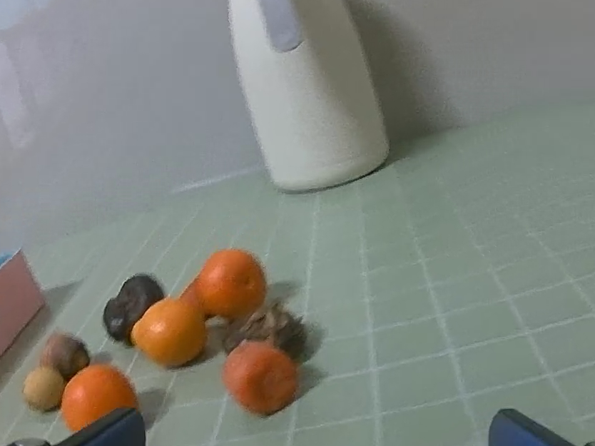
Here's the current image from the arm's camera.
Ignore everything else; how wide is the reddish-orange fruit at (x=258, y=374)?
about 1.4 in
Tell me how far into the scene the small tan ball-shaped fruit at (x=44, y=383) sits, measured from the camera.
about 11.2 in
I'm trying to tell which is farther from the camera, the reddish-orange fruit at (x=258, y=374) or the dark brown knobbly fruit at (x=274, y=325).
the dark brown knobbly fruit
